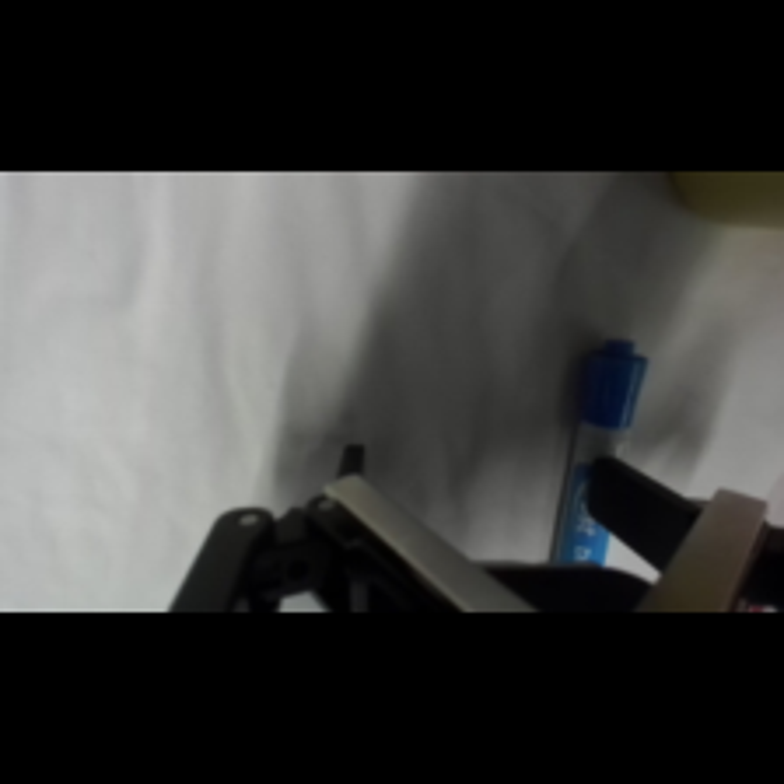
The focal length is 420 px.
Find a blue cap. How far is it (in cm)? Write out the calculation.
Position in the image: (614, 372)
Edge pixels: (600, 423), (624, 339)
Size in pixels = √((624 - 600)² + (423 - 339)²) = 87 px
True size ≈ 3.0 cm
Depth = focal length · true size / size in pixels = 420 · 3.0 / 87 = 14.5 cm
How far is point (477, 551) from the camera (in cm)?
17.4
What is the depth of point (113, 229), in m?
0.14
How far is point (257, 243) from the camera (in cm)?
14.4
